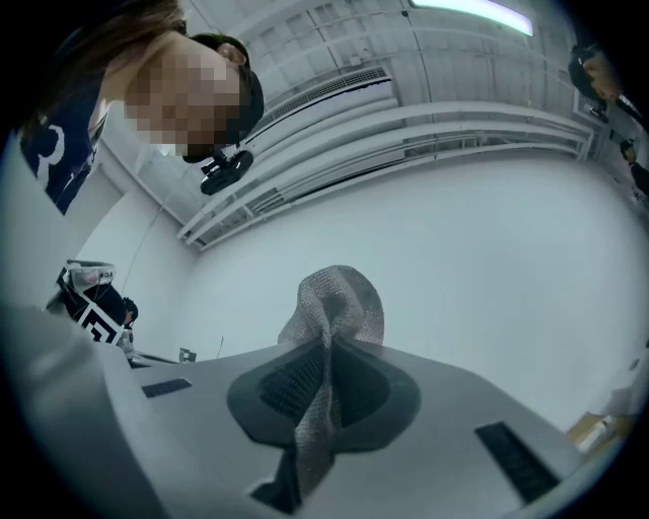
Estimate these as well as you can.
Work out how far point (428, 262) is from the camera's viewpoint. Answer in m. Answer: About 0.735 m.
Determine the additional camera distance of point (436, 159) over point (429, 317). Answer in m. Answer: 0.464 m more distance.
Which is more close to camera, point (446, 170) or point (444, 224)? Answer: Going with point (444, 224).
